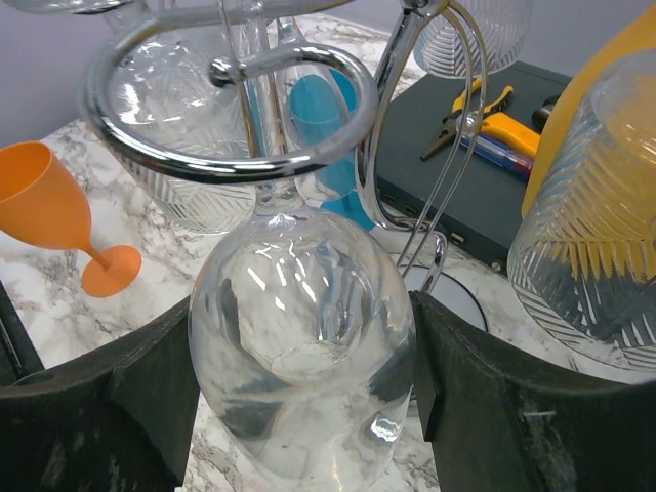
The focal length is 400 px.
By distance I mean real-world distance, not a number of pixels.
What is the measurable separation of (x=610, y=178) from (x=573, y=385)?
0.061 m

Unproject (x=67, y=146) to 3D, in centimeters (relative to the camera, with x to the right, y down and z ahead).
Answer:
(-44.0, -17.2, 66.2)

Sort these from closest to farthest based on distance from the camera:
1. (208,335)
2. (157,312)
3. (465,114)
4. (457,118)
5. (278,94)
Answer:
(278,94)
(208,335)
(465,114)
(157,312)
(457,118)

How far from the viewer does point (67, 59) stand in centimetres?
69.8

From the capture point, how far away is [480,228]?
15.65 inches

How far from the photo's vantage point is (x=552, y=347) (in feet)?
1.189

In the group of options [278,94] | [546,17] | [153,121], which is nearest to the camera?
[278,94]

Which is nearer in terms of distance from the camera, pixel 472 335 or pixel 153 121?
pixel 472 335

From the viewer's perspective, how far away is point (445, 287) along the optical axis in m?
0.391

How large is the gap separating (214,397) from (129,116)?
100mm

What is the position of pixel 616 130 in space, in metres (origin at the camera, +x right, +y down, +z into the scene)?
(0.069, -0.028, 0.095)

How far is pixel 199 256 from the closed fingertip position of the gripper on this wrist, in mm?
366

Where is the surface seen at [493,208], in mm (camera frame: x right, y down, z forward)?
(166, -41, 408)

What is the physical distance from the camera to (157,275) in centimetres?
47.4

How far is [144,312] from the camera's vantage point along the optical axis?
0.447 metres

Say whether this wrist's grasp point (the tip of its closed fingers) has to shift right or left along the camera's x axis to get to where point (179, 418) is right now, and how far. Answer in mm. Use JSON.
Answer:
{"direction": "left", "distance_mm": 35}

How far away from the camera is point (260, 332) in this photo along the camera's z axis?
0.093 m

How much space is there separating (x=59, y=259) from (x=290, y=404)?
1.760 ft

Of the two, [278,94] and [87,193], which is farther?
[87,193]

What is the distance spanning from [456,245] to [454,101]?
0.644 feet

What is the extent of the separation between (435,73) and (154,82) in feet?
0.559

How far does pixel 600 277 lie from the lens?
110 millimetres

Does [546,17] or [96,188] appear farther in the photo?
[96,188]

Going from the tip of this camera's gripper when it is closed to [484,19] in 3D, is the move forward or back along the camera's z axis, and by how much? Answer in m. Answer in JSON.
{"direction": "forward", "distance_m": 0.064}

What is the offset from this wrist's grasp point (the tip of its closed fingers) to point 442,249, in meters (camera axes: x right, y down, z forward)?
(0.092, -0.019, 0.162)

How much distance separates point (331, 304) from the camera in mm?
94

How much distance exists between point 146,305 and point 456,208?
357mm
